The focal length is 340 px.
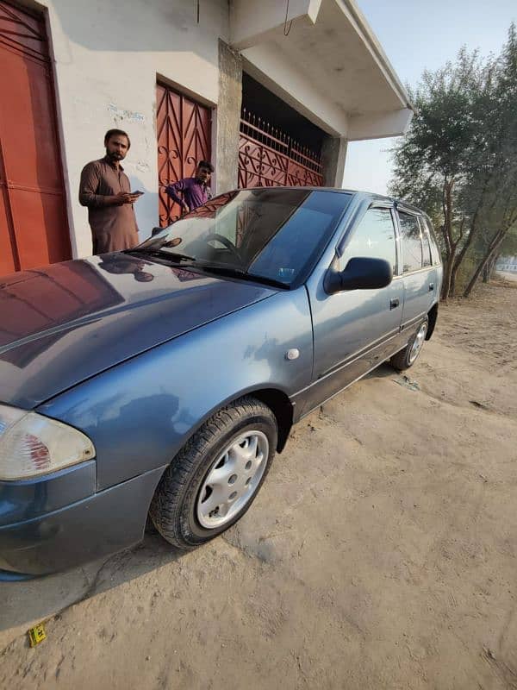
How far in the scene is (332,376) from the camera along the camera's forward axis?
2.01m

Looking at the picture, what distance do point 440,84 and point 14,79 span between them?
9.35 m

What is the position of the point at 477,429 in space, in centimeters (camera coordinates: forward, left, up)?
(273, -178, -69)

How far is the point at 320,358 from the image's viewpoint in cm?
180

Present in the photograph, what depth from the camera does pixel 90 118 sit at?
12.3ft

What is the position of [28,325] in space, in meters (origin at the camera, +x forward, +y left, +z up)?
(1.28, 0.87, 0.07)

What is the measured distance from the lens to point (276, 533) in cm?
165

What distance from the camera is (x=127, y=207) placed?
126 inches

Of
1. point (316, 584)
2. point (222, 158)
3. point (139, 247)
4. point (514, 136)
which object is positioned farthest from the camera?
point (514, 136)

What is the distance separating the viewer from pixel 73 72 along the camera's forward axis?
355cm

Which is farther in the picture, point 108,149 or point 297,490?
point 108,149

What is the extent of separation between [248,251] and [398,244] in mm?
1428

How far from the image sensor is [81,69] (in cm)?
360

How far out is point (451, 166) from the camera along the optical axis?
8.31 m

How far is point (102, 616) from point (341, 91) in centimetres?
985

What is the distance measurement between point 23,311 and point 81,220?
10.0 ft

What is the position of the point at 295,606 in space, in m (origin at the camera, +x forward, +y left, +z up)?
(1.34, -0.15, -1.05)

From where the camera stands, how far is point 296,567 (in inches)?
59.1

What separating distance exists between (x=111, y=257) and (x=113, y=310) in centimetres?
94

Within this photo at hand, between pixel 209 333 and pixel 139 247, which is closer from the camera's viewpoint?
pixel 209 333

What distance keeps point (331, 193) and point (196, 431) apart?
69.4 inches

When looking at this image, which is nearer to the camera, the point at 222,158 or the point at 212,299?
the point at 212,299

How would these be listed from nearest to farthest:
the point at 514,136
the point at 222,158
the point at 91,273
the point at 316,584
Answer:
the point at 316,584, the point at 91,273, the point at 222,158, the point at 514,136
